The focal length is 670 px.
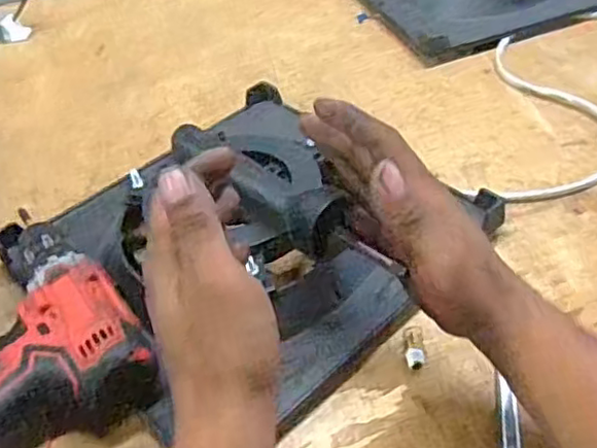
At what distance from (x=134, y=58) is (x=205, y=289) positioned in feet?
2.054

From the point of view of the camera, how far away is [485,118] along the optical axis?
25.35 inches

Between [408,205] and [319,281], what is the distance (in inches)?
6.68

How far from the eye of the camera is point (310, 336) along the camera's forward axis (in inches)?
18.14

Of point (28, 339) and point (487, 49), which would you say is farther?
point (487, 49)

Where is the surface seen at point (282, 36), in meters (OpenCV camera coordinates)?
(-0.018, -0.236, 0.833)

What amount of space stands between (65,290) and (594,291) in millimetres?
368

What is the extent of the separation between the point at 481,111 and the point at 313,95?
0.173 meters

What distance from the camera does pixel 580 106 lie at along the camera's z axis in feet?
2.084

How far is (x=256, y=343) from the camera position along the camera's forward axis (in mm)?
293

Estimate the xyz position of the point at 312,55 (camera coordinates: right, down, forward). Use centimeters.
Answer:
(1.8, -20.0, 78.0)

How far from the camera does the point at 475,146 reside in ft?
2.015

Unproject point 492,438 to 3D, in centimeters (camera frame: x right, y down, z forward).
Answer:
(12.0, 13.0, 40.5)

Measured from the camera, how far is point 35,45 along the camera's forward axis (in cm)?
89.3

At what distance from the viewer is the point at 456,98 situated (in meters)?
0.679

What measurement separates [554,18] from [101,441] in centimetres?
68.6

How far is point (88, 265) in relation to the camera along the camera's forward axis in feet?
1.553

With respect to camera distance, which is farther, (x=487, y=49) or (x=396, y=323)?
(x=487, y=49)

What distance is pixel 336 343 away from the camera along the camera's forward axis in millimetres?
460

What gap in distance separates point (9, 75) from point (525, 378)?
2.420 ft
